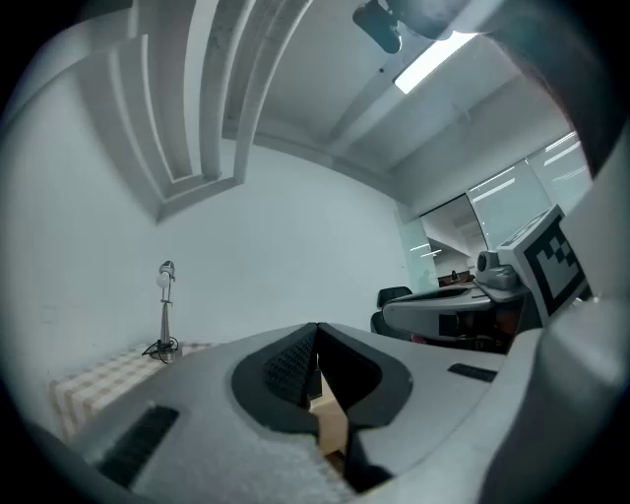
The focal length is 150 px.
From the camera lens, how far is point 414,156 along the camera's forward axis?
2204 millimetres

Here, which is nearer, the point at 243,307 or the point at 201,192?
the point at 243,307

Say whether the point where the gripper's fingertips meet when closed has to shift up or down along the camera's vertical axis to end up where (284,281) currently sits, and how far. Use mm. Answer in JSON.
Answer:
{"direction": "down", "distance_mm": 148}

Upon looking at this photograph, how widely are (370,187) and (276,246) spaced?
1.61 m

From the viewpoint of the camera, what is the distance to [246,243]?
91.8 cm

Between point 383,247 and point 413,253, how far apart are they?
0.72 m

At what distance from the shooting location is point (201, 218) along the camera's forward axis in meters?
0.82

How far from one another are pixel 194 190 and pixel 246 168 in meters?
0.41

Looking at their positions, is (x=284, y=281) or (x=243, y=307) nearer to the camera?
(x=243, y=307)

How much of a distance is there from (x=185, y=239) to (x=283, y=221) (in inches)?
26.45

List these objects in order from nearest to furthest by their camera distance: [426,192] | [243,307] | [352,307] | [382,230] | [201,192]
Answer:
[243,307]
[201,192]
[352,307]
[382,230]
[426,192]

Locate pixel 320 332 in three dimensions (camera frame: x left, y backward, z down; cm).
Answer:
(-0.4, -9.8, 5.8)

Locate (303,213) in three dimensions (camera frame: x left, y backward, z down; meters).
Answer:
(0.091, -1.209, -0.314)

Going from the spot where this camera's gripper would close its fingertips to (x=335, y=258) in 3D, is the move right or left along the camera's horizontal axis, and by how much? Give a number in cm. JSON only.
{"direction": "right", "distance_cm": 16.1}

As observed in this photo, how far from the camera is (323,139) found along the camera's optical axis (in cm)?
197.1

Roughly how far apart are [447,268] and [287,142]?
681.3 centimetres

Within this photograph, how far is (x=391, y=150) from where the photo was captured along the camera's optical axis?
85.31 inches

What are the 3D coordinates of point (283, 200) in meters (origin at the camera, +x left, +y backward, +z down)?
(0.256, -1.154, -0.410)

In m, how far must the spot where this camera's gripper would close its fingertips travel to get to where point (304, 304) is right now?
0.92

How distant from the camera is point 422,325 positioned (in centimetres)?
10.7

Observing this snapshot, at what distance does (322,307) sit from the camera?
1.02 m

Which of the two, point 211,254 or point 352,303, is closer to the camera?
point 211,254

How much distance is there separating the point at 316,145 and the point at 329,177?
77.7cm

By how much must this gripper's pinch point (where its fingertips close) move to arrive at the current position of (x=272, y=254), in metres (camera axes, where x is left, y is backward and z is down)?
(0.294, -0.868, -0.028)

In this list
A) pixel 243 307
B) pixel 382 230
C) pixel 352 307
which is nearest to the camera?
pixel 243 307

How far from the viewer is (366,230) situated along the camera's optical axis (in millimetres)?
1526

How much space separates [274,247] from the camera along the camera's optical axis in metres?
1.00
